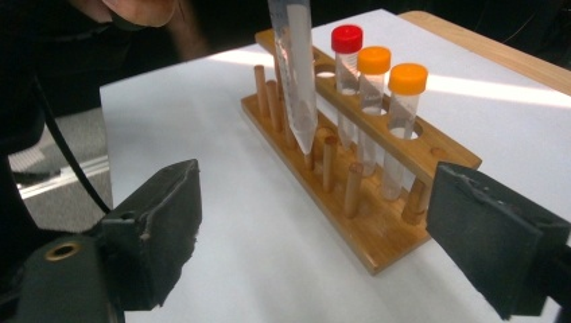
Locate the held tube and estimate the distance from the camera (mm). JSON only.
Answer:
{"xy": [296, 66], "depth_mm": 136}

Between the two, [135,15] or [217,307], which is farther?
[217,307]

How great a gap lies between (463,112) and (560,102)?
111 mm

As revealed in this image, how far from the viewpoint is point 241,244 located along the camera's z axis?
0.779 feet

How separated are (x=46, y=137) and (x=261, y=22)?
1.122m

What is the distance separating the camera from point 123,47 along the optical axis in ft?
0.868

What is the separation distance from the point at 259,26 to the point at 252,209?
3.657 feet

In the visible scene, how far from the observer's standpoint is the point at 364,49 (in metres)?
0.190

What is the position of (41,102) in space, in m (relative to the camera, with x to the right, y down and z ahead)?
(-0.243, -0.058, 0.289)

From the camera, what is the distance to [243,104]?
347 mm

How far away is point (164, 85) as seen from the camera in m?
0.414

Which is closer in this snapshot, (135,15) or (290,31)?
(290,31)

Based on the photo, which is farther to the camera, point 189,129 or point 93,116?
point 93,116

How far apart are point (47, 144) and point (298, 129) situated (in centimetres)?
158.7

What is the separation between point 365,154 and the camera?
24.1 cm

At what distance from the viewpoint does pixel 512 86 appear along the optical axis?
35.8 centimetres

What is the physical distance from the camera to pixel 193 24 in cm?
112.4

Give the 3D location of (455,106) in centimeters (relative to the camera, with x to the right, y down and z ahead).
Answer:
(19.9, -6.3, 34.0)
